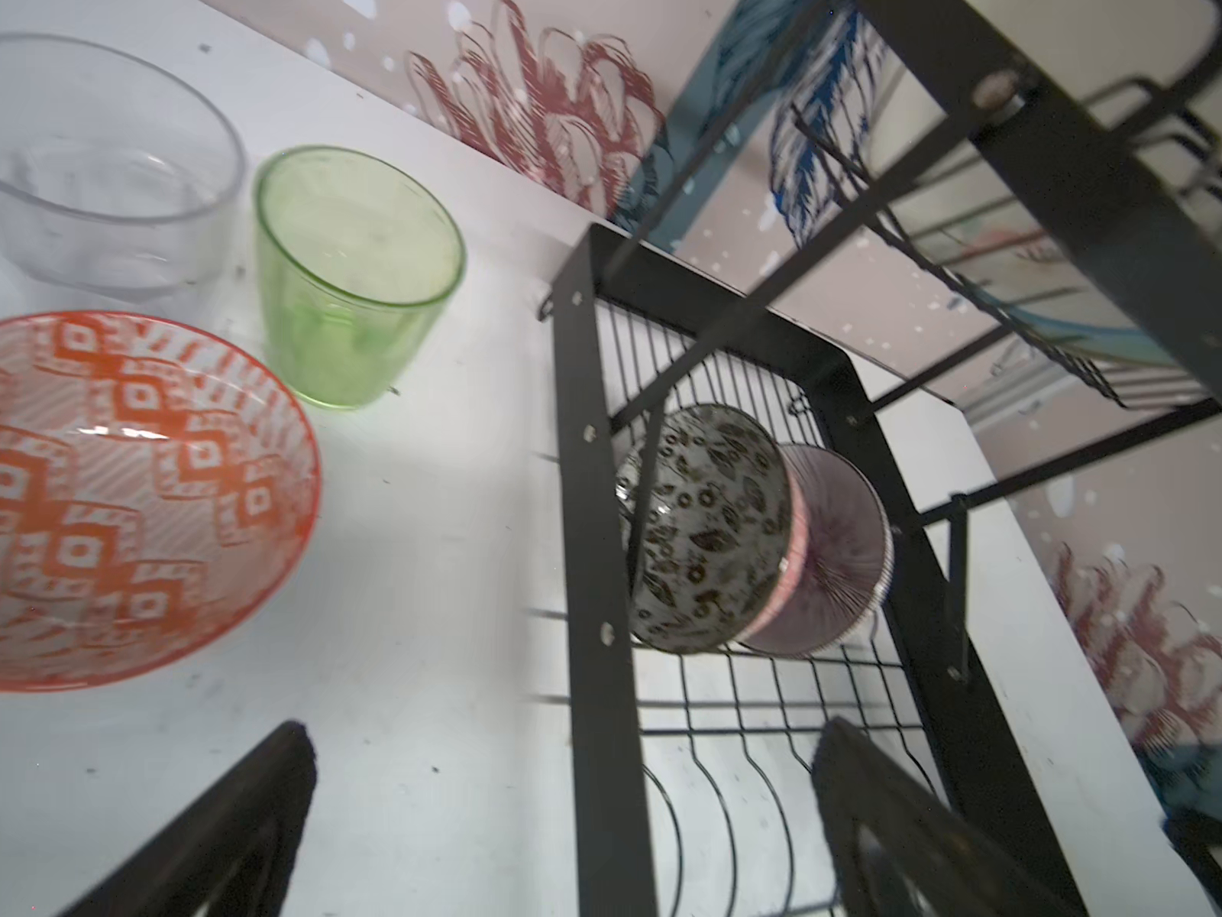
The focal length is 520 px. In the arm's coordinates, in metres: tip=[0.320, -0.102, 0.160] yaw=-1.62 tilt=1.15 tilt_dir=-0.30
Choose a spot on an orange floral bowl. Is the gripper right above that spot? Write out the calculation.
Orange floral bowl: at (77, 463)
Going straight down, the gripper lands at: (368, 797)
Offset right in the image ≈ -0.128 m
Offset up in the image ≈ 0.094 m
Image right, in the arm's axes = (cos(yaw), sin(yaw)) = (cos(-1.62), sin(-1.62)) = (-0.049, -0.999)
Image up, in the arm's axes = (-sin(yaw), cos(yaw)) = (0.999, -0.049)
Move = offset right × image right + offset up × image up = -0.128 × (-0.049, -0.999) + 0.094 × (0.999, -0.049) = (0.100, 0.123) m
Goal = tip + move = (0.320, -0.102) + (0.100, 0.123) = (0.420, 0.021) m
Distance to move = √(0.100² + 0.123²) = 0.159 m
Lined up (within 0.02 m)? 0.159 ≥ 0.02, so no
